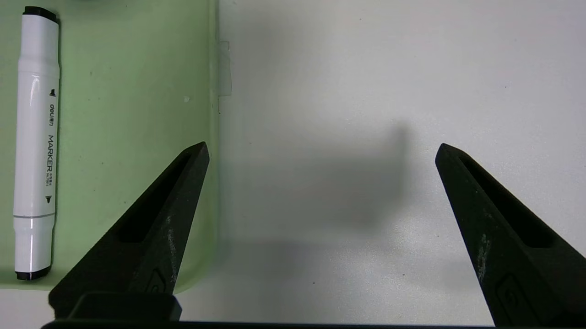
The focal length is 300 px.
Need depth of the marker from the camera.
163mm
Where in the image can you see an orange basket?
Not found
